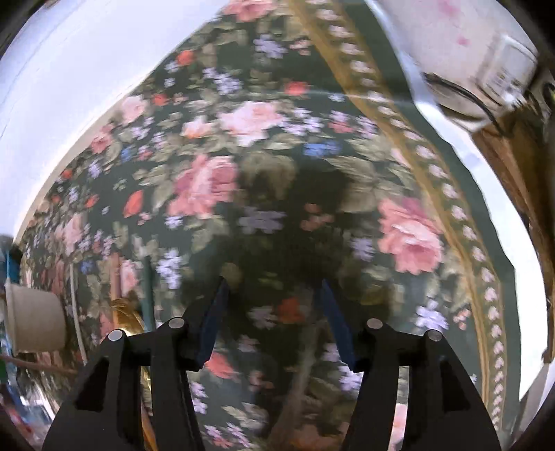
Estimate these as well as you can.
Is the spot at (194,179) farther from the camera than the spot at (229,358)? (Y/N) Answer: Y.
what depth is the spot at (226,360) at Answer: 11.5cm.
What distance is the spot at (272,143) from the camera at? Answer: 16.4cm.
